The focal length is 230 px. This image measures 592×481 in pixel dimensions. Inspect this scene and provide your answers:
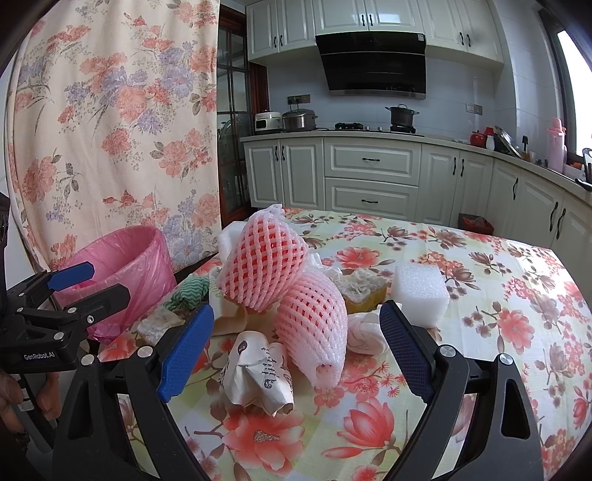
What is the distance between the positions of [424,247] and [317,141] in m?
1.480

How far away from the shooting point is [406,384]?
6.86 inches

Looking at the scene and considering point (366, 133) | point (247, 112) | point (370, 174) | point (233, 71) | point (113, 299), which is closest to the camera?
point (113, 299)

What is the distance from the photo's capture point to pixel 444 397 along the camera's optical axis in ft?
0.152

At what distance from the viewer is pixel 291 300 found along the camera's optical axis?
0.660ft

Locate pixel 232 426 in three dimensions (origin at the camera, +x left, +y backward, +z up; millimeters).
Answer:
(59, -153, -165)

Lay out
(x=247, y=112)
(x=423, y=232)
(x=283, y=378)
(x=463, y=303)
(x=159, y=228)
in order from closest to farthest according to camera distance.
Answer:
(x=283, y=378) → (x=463, y=303) → (x=423, y=232) → (x=159, y=228) → (x=247, y=112)

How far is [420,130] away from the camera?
5.382 ft

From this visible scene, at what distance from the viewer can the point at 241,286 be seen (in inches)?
7.61

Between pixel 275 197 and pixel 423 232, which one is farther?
pixel 275 197

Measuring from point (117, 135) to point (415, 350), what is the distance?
2.166 ft

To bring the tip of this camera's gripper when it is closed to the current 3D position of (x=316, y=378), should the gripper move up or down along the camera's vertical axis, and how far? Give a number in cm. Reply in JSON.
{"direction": "down", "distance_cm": 7.4}

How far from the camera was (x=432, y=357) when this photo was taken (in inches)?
2.63

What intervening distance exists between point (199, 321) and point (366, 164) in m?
1.686

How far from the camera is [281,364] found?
18.5 centimetres

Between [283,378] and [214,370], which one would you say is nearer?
[283,378]

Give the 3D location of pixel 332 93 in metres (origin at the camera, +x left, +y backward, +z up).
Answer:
(-0.335, -1.839, 1.459)

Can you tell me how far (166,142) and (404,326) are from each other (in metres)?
0.709

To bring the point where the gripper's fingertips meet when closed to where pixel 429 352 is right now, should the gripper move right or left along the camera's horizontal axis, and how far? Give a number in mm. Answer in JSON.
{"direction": "right", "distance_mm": 49}

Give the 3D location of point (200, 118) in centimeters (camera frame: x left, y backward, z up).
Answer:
(32.0, -62.5, 41.9)

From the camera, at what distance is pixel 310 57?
1.641 meters

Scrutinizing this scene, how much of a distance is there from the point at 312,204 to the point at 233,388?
182.1cm

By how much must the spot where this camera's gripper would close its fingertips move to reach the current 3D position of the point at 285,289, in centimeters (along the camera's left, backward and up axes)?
(1.3, -9.5, -0.8)

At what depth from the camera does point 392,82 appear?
1.474 meters

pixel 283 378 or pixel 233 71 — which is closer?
pixel 283 378

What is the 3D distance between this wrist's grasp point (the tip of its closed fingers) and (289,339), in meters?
0.076

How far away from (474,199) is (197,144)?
1.747 meters
